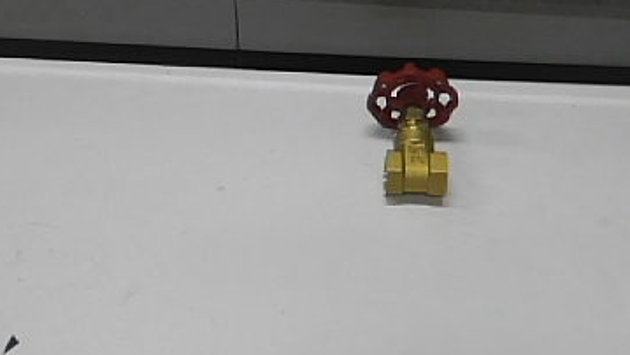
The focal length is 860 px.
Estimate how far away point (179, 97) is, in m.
0.523
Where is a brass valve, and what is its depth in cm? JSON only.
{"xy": [415, 99], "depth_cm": 49.2}
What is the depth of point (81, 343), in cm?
39.2
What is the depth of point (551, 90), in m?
0.560
